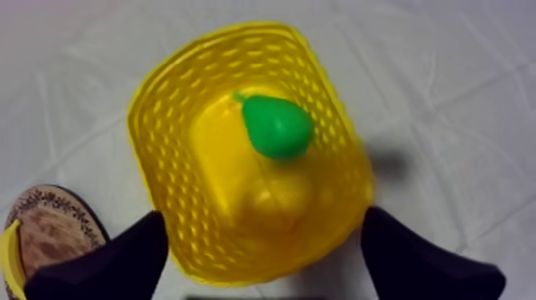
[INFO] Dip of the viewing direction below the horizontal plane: 76 deg
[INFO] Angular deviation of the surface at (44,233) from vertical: 89 deg
